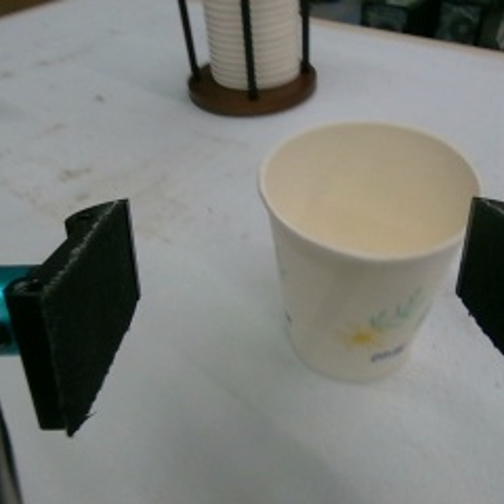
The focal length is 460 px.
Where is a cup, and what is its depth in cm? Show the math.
Pixel: (368, 187)
Opposite edges: (295, 349), (398, 124)
Size in the image = sqrt((398 - 295)^2 + (349 - 124)^2) = 247 px
Actual size ≈ 9.4 cm
Distance = focal length * actual size / size in the image = 460 * 9.4 / 247 = 17.5 cm
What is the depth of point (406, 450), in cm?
16.1
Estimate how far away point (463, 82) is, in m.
0.368
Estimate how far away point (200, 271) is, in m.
0.230
